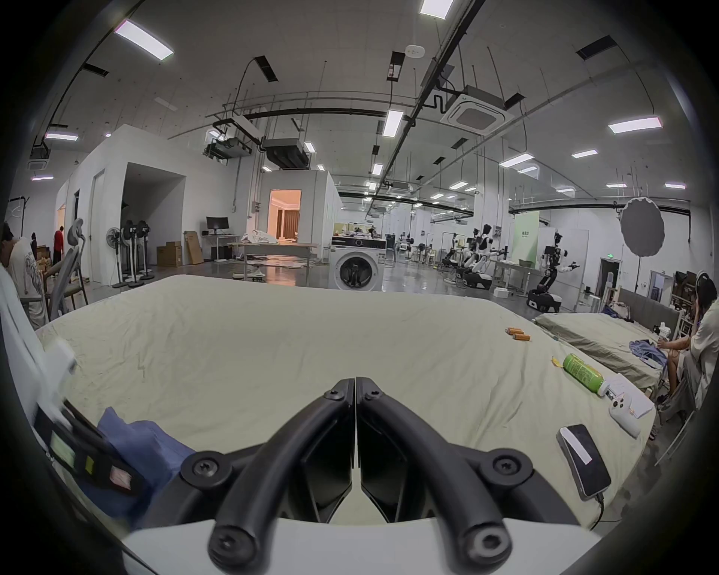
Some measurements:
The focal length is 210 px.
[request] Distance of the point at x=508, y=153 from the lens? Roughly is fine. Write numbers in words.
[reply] five hundred forty-five centimetres
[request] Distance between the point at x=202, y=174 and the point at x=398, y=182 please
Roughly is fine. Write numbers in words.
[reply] six hundred ninety-four centimetres
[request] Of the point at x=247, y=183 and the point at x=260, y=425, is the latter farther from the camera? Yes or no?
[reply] no
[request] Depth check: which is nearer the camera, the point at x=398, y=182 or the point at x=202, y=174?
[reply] the point at x=202, y=174
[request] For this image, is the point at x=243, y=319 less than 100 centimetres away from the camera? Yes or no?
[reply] yes
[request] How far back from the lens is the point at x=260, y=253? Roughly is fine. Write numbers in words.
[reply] two hundred sixteen centimetres
